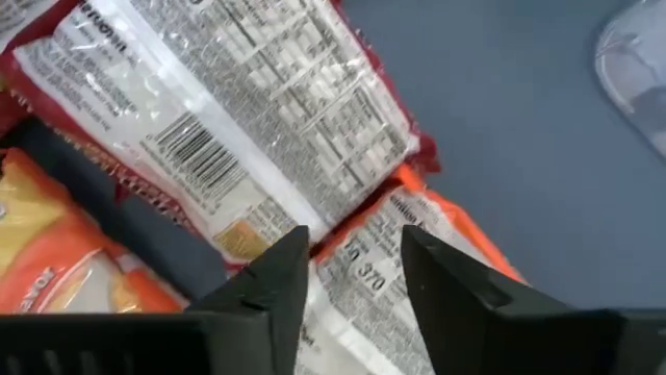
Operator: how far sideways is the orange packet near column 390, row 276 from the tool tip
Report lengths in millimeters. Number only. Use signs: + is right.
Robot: 12
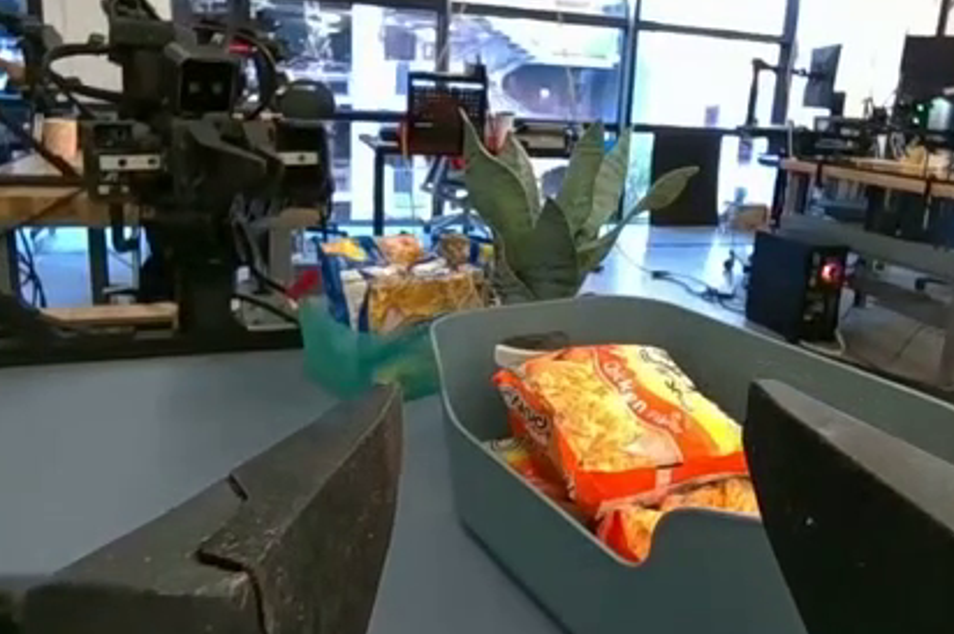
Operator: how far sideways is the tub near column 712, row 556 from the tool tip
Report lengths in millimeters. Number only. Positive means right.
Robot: 54
